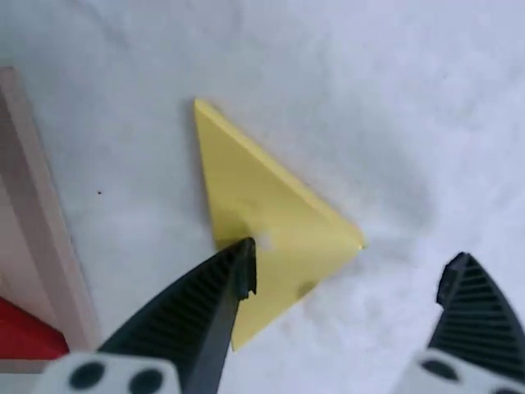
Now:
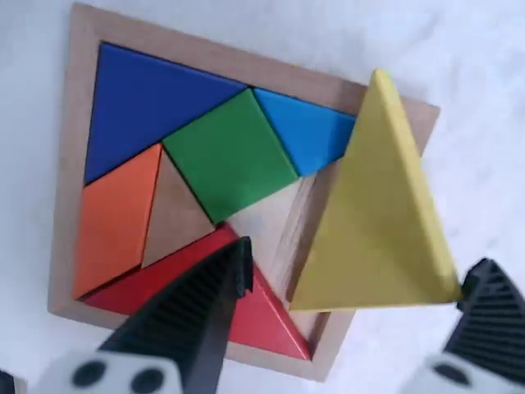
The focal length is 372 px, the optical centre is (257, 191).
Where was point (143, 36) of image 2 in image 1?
out of view
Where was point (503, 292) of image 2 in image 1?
on the gripper
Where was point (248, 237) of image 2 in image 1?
moved
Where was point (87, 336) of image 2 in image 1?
out of view
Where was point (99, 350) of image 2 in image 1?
on the gripper
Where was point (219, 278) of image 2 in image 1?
on the gripper
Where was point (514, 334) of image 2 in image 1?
on the gripper
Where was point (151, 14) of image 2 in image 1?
out of view
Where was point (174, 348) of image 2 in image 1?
on the gripper
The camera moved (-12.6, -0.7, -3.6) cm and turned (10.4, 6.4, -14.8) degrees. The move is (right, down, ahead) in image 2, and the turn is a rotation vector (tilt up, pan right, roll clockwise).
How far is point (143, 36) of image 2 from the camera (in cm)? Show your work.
In image 1: out of view, so can't triangulate
Estimated depth ≈ 13.1 cm
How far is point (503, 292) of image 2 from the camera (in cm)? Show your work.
In image 1: it moves with the camera, so can't triangulate
Estimated depth ≈ 9.2 cm
